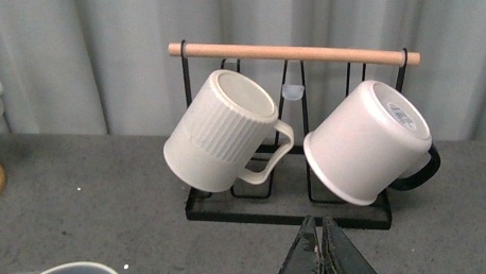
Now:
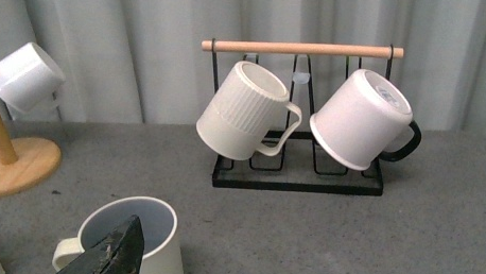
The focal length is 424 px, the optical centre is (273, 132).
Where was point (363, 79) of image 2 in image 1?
[371, 94]
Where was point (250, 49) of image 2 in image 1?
[230, 54]
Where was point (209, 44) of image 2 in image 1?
[178, 47]
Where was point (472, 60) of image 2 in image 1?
out of view
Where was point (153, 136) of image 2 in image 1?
[118, 151]
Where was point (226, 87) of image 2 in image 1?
[198, 106]
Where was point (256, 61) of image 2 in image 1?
[237, 67]
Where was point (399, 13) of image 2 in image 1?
[408, 5]
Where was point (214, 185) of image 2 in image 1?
[189, 217]
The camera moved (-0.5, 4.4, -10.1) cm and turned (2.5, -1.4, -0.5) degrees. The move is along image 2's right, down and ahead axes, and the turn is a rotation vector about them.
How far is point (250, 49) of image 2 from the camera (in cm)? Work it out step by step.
In image 1: (230, 54)
Lens distortion: small
Corrected for the turn = (230, 54) rotated by (-2.5, 1.4, 0.5) degrees = (241, 73)
Disparity in y = 73 - 49 = 24 px
Pixels from centre = 73 - 132 = -59 px
Depth = (focal length × move down - pixels from centre × move ahead) / disparity = (424 × 4.4 - (-59) × (-10.1)) / 24 = (1865.6 - 595.9) / 24 = 1269.7 / 24 = 52.9 cm
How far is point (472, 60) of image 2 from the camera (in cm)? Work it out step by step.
In image 1: out of view, so can't triangulate
Estimated depth ≈ 65.2 cm
